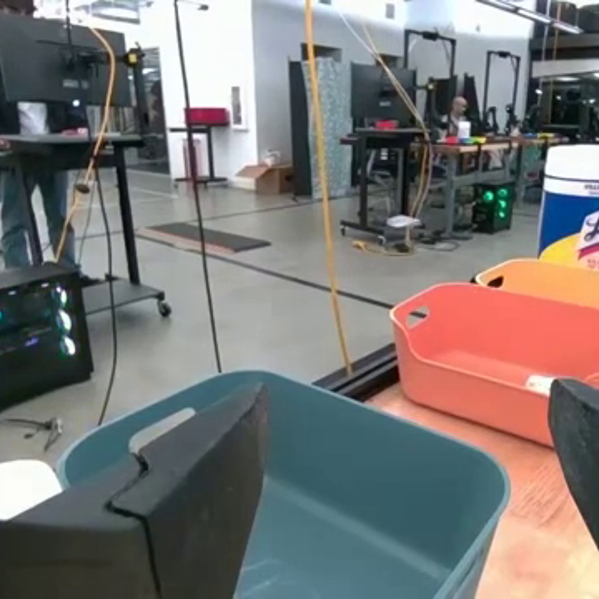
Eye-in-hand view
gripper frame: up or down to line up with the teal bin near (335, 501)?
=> down
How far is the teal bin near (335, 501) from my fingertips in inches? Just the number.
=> 10.1
